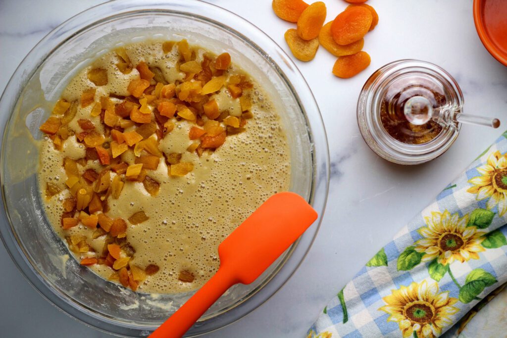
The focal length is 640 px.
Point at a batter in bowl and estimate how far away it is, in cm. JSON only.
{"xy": [159, 164], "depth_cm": 51.8}
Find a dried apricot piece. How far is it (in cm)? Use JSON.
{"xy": [351, 24], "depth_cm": 53.4}
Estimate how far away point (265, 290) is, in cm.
52.2
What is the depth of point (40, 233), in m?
0.54
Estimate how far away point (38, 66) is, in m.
0.51
